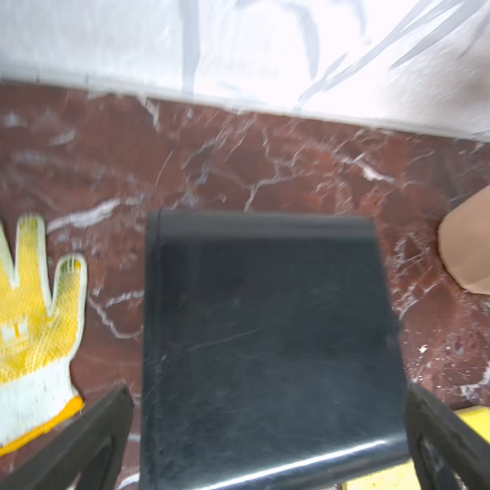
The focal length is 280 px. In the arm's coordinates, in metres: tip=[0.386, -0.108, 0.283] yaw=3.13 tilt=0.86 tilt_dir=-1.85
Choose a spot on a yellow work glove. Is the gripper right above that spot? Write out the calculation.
Yellow work glove: at (3, 330)
Going straight down, the gripper lands at: (226, 377)
Gap right in the picture ≈ -0.207 m
Gap up in the picture ≈ 0.034 m
Picture right, in the arm's axes = (cos(yaw), sin(yaw)) = (cos(3.13), sin(3.13)) = (-1.000, 0.012)
Picture up, in the arm's axes = (-sin(yaw), cos(yaw)) = (-0.012, -1.000)
Move = gap right * picture right + gap up * picture up = -0.207 * (-1.000, 0.012) + 0.034 * (-0.012, -1.000) = (0.207, -0.036) m
Target = tip + move = (0.386, -0.108) + (0.207, -0.036) = (0.593, -0.144) m
Distance to move = sqrt(0.207^2 + (-0.036)^2) = 0.210 m
Lined up (within 0.02 m)? 0.210 >= 0.02, so no
